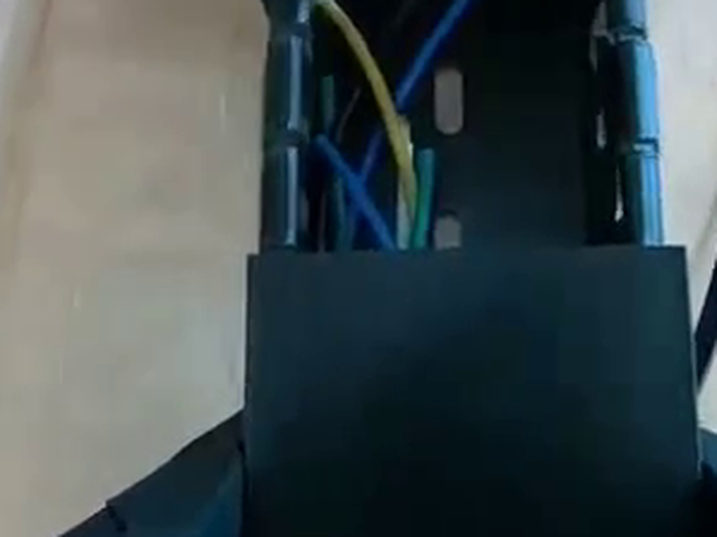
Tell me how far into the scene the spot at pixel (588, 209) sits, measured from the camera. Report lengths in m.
It's 0.125 m away.
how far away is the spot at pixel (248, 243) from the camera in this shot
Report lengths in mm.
135 mm from the camera.
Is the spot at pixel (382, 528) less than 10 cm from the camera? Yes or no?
Yes.
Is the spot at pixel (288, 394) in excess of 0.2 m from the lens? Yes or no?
No.
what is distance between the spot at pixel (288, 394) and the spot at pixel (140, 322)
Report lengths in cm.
roughly 6.1 cm
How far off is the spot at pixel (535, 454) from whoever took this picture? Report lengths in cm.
Looks like 7.5 cm.
